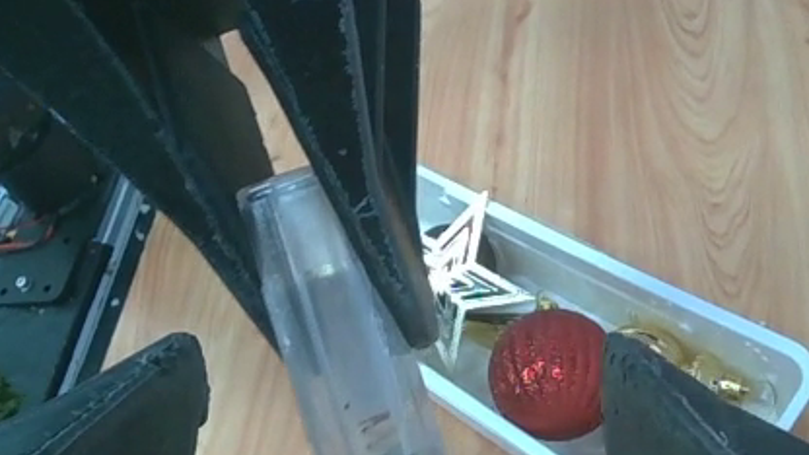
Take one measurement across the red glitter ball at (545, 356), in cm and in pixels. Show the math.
Actual size ≈ 5.4 cm
Edge pixels: (542, 438), (548, 309)
Size in the image = sqrt((548 - 542)^2 + (438 - 309)^2) = 129 px
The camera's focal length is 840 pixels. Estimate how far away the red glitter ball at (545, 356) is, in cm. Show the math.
Depth = focal length * actual size / size in the image = 840 * 5.4 / 129 = 35.2 cm
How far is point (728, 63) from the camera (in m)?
0.500
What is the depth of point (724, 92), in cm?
48.9
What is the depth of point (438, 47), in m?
0.594
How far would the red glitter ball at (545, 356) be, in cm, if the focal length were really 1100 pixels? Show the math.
Depth = focal length * actual size / size in the image = 1100 * 5.4 / 129 = 46.0 cm
